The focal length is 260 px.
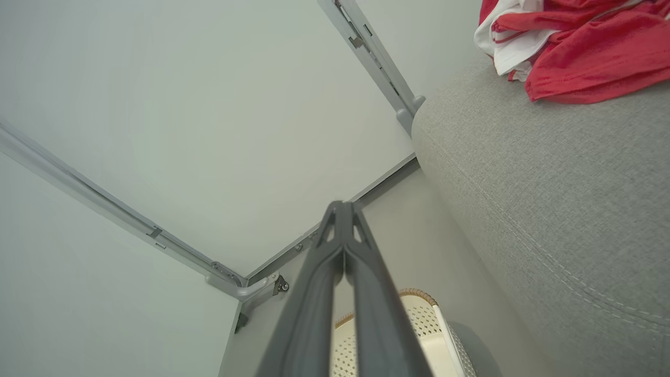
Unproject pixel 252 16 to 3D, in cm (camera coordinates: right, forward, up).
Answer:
(-22.1, 67.9, 46.5)

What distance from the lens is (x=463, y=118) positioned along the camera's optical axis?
1.201 feet

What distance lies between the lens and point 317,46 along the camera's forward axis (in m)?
0.724

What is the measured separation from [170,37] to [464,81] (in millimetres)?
755

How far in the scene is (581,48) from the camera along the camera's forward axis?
0.707 feet

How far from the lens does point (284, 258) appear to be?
115.7 centimetres

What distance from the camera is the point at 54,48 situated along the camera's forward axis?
667mm

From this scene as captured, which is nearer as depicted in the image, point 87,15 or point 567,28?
point 567,28

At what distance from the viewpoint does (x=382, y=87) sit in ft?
2.585

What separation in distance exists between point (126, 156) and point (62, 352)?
1.861ft

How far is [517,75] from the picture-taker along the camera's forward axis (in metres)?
0.317

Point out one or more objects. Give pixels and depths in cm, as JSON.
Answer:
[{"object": "clothing", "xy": [570, 44], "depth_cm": 21.8}]

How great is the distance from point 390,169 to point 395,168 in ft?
0.056

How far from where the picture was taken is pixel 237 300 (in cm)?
101.2

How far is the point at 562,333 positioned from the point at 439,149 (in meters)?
0.265

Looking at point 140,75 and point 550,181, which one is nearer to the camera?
point 550,181

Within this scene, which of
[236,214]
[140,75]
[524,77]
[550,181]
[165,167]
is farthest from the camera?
[236,214]

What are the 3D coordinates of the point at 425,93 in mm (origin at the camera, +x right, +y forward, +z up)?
(286, 799, 297)
